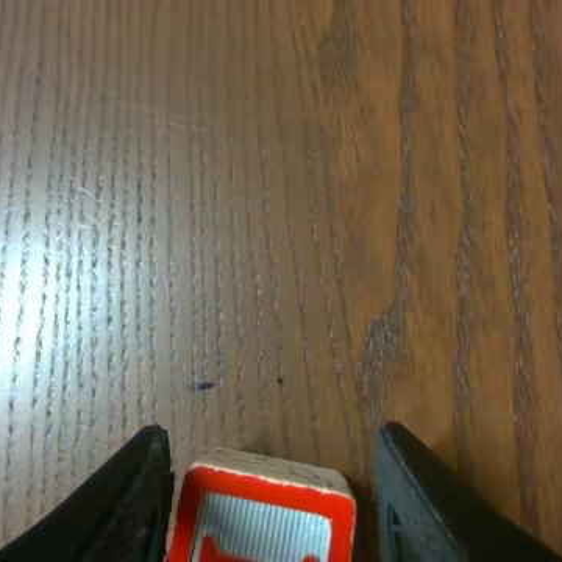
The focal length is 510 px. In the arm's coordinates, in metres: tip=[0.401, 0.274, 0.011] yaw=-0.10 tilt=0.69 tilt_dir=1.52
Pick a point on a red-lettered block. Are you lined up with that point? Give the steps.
Red-lettered block: pixel (267, 508)
Spot straight below the gripper: (264, 464)
Gap right in the image ≈ 0.001 m
Gap up in the image ≈ -0.007 m
Image right, in the arm's axes = (cos(yaw), sin(yaw)) = (cos(-0.10), sin(-0.10)) = (0.995, -0.100)
Image up, in the arm's axes = (-sin(yaw), cos(yaw)) = (0.100, 0.995)
Move = gap right × image right + gap up × image up = 0.001 × (0.995, -0.100) + (-0.007) × (0.100, 0.995) = (0.000, -0.007) m
New position = tip + move = (0.401, 0.274) + (0.000, -0.007) = (0.401, 0.267) m
Distance to move = √(0.000² + (-0.007)²) = 0.007 m
Lined up (within 0.02 m)? 0.007 < 0.02, so yes
